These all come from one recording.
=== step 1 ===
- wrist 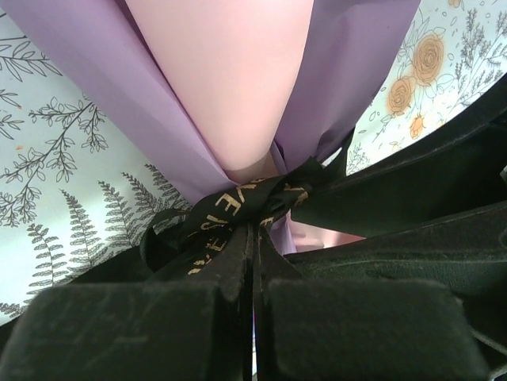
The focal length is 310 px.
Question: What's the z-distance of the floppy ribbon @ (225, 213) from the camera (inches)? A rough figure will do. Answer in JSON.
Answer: {"estimate_in": 5}

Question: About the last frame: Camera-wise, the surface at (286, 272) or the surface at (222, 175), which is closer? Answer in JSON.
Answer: {"estimate": "surface at (286, 272)"}

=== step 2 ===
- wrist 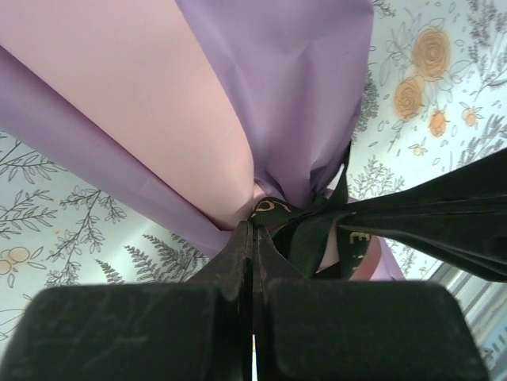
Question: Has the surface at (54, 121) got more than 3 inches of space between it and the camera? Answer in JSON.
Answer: {"estimate": true}

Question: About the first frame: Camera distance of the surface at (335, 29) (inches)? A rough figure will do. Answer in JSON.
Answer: {"estimate_in": 6}

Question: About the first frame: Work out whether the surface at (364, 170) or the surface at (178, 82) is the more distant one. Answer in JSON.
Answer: {"estimate": "surface at (364, 170)"}

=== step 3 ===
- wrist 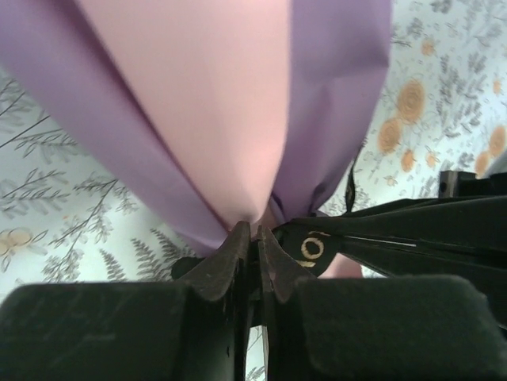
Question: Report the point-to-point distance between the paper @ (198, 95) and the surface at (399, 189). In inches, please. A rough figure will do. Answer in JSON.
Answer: {"estimate_in": 9}

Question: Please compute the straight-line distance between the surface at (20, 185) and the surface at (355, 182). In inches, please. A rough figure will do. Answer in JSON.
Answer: {"estimate_in": 9}

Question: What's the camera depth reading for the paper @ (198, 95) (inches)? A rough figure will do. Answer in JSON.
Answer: {"estimate_in": 6}

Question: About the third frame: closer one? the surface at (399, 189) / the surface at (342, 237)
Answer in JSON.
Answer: {"estimate": "surface at (342, 237)"}

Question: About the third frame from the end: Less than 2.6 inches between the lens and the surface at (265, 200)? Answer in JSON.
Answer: {"estimate": false}

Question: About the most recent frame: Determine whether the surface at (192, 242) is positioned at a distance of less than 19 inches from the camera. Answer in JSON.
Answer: {"estimate": true}

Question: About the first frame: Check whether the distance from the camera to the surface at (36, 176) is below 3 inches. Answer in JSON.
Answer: {"estimate": false}

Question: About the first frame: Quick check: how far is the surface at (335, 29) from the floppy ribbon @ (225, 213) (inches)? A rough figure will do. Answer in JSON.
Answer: {"estimate_in": 4}

